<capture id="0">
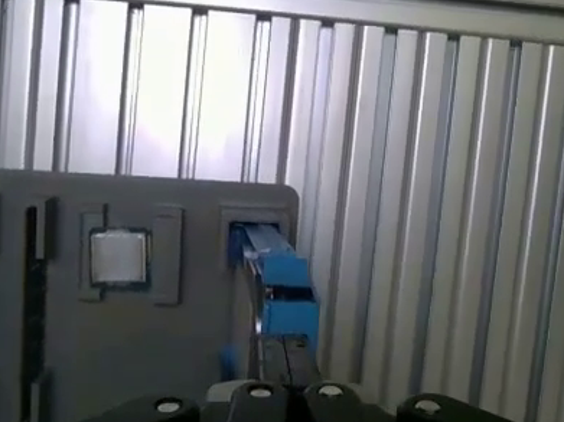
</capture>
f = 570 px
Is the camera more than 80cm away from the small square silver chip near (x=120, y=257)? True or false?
False
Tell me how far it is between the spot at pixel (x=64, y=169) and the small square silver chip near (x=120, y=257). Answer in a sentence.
As the crow flies, the spot at pixel (x=64, y=169) to the small square silver chip near (x=120, y=257) is 6.6cm.
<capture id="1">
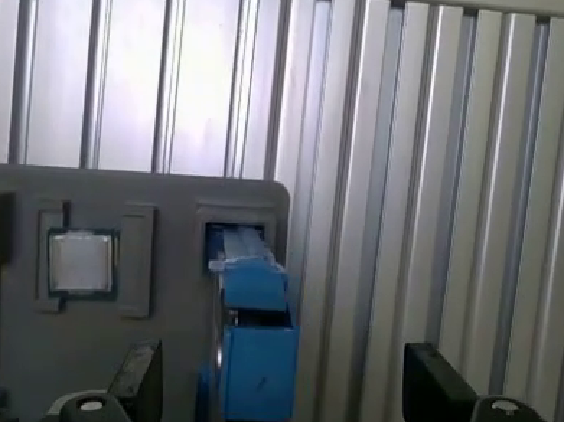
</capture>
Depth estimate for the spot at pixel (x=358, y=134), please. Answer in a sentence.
The distance from the camera to the spot at pixel (x=358, y=134) is 31.1cm.
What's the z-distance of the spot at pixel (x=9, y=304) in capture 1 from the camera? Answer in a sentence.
From the lens, the spot at pixel (x=9, y=304) in capture 1 is about 29.5cm away.
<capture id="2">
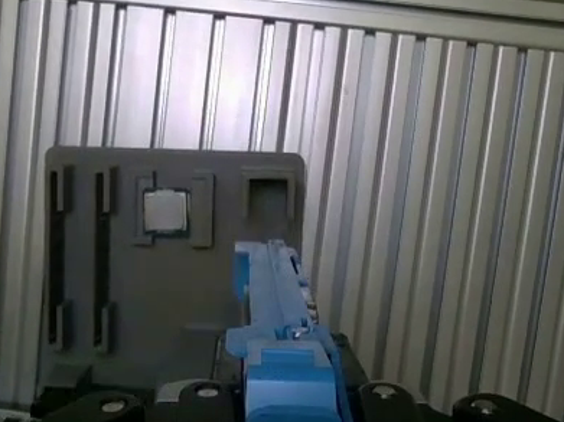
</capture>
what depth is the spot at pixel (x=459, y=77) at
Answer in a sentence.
From the viewpoint of this photo, the spot at pixel (x=459, y=77) is 45.2cm away.
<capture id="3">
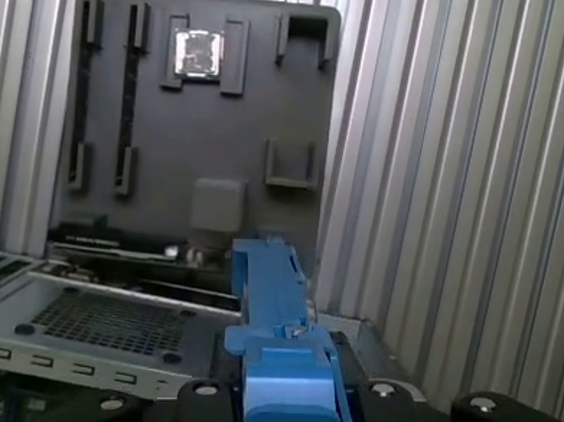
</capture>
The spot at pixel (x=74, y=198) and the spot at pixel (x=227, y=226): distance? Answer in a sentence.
The vector from the spot at pixel (x=74, y=198) to the spot at pixel (x=227, y=226) has a length of 18.0cm.
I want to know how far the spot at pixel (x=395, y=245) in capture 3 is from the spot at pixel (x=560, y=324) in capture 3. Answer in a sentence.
Going straight from the spot at pixel (x=395, y=245) in capture 3 to the spot at pixel (x=560, y=324) in capture 3 covers 15.1cm.
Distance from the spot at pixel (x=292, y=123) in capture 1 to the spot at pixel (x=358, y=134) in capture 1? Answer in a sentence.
The direct distance between the spot at pixel (x=358, y=134) in capture 1 and the spot at pixel (x=292, y=123) in capture 1 works out to 3.7cm.
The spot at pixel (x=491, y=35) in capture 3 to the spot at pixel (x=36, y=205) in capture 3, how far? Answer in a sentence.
The distance from the spot at pixel (x=491, y=35) in capture 3 to the spot at pixel (x=36, y=205) in capture 3 is 38.6cm.
